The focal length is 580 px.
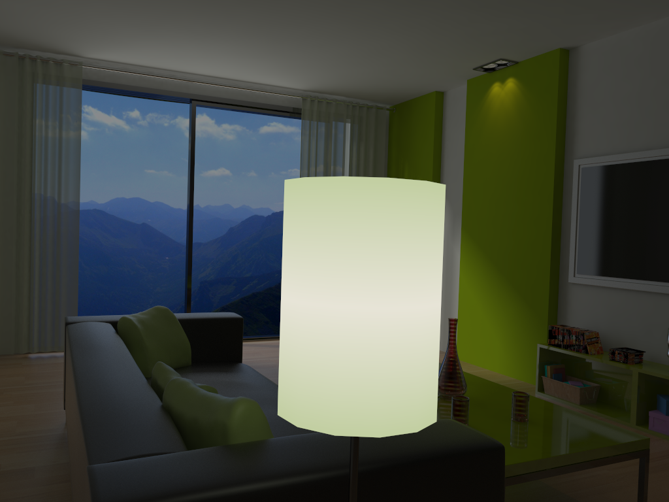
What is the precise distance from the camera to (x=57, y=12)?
4.06 metres

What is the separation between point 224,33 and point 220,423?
3.60 m

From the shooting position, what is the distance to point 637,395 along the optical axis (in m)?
3.61

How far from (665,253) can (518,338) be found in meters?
1.41

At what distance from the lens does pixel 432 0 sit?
3.63 metres

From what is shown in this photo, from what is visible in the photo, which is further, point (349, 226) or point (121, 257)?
point (121, 257)

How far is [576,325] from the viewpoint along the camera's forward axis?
14.4 feet

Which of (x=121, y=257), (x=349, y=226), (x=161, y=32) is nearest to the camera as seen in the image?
(x=349, y=226)

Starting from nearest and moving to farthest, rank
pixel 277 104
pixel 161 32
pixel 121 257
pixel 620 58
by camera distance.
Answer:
pixel 620 58 → pixel 161 32 → pixel 277 104 → pixel 121 257

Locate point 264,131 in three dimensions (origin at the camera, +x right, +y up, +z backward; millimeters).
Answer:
(-1463, 2498, -12072)

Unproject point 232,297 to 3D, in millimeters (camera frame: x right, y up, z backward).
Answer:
(-2136, -976, -12102)

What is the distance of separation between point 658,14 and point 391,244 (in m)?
3.80

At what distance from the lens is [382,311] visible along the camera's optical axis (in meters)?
0.88

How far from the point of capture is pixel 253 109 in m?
6.00

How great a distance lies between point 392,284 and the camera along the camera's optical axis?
883 millimetres

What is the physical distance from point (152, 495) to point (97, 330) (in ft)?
6.50

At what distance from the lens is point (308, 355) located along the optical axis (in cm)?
91

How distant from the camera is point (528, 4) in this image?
3.64 metres

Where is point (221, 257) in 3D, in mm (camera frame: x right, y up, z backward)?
(-2353, -142, -12029)

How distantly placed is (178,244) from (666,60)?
381 inches

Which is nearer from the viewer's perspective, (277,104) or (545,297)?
(545,297)

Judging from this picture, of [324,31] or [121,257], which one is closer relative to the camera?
[324,31]

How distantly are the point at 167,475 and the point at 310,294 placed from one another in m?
0.61
